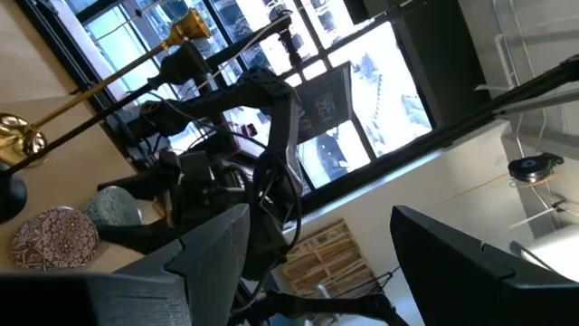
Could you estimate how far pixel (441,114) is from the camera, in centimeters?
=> 327.3 cm
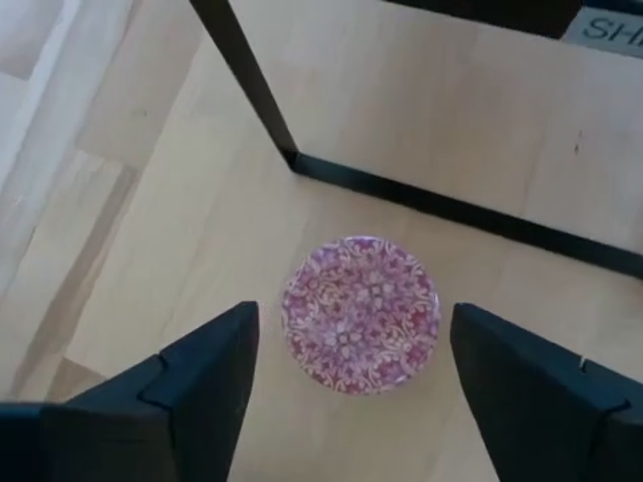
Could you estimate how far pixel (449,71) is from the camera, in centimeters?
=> 22.1 cm
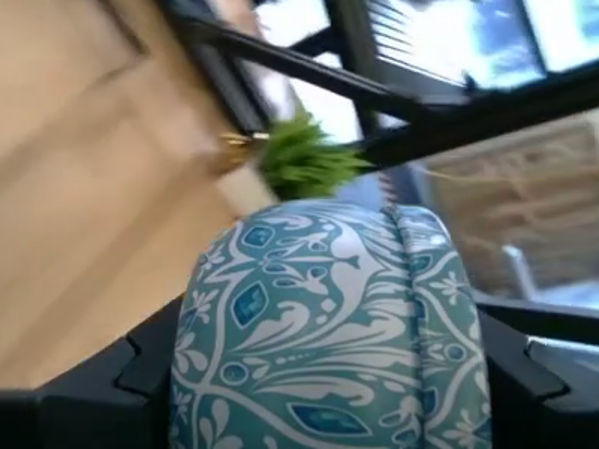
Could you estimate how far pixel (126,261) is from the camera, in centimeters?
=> 44.3 cm
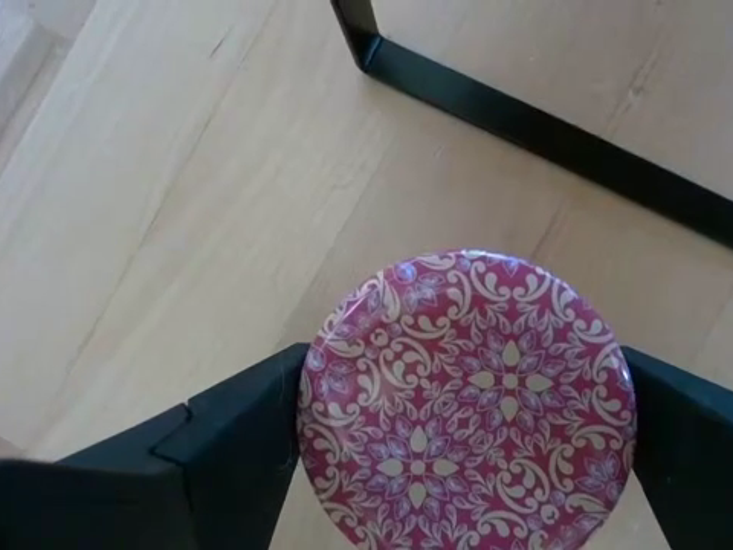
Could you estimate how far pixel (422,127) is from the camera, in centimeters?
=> 13.1 cm
